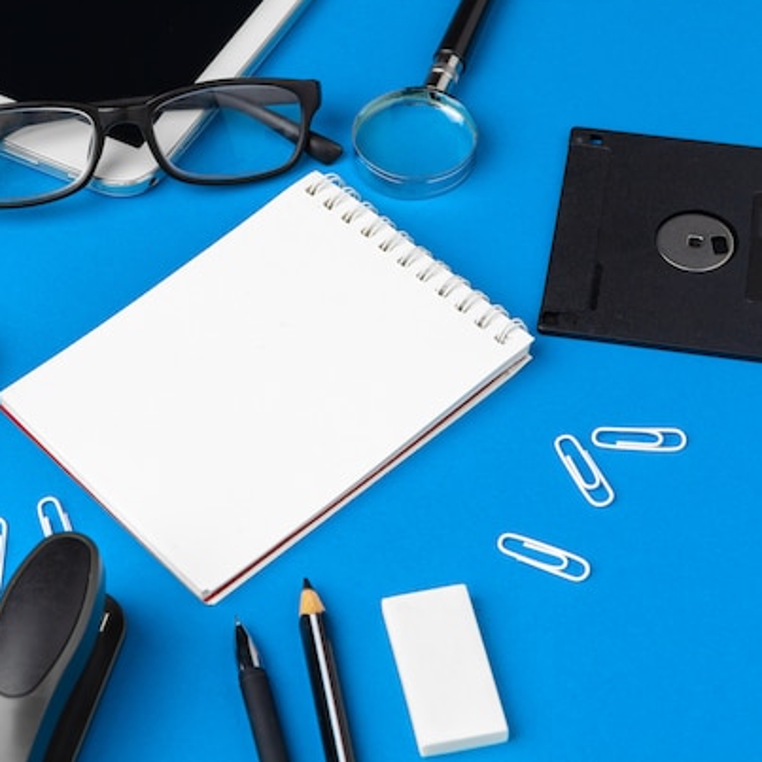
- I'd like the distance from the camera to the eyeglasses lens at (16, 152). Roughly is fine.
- 759 mm
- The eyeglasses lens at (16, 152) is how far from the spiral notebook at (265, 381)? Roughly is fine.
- 130 mm
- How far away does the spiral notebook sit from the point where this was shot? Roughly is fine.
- 696 mm
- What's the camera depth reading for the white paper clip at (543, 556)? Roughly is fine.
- 666 mm
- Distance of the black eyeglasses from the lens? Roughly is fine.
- 751 mm
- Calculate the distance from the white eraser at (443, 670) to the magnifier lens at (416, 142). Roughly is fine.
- 198 mm
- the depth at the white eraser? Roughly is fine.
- 644 mm
